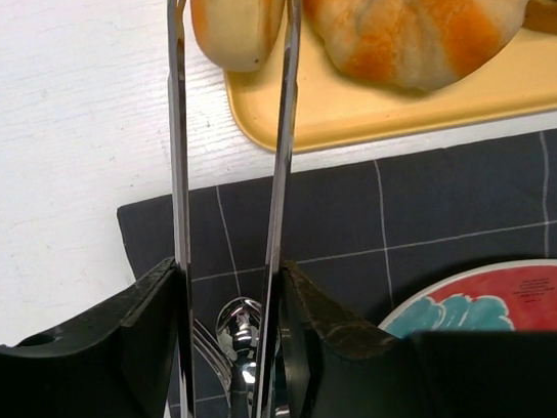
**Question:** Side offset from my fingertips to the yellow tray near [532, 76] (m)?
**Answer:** Right 0.17 meters.

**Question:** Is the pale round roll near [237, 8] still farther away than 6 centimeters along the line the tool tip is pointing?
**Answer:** Yes.

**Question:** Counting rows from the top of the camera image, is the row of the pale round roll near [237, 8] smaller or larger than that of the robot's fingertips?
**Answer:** Smaller.

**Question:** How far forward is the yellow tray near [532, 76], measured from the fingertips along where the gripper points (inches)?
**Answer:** Approx. 5 inches.

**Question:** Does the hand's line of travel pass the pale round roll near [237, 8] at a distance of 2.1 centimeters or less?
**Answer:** No.

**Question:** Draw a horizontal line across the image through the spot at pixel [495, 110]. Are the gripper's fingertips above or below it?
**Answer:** Below.

